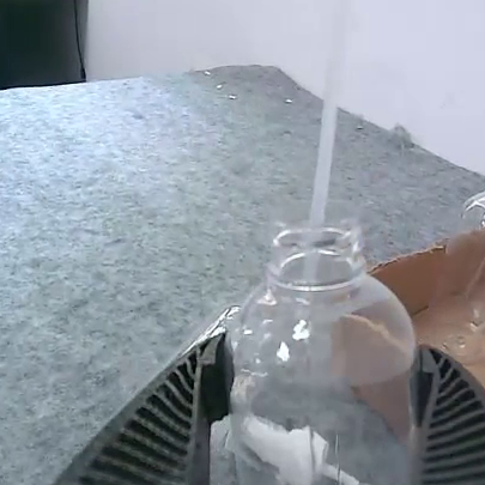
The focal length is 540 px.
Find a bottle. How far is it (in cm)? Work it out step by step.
Pixel: (323, 347)
Endpoints: (235, 372), (410, 379)
Size in pixels = sqrt((410 - 235)^2 + (379 - 372)^2) = 175 px
Actual size ≈ 3.8 cm
Distance from the camera = focal length * actual size / size in pixels = 540 * 3.8 / 175 = 11.7 cm
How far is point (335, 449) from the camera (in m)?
0.12
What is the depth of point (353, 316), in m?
0.11
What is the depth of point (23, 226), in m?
0.37
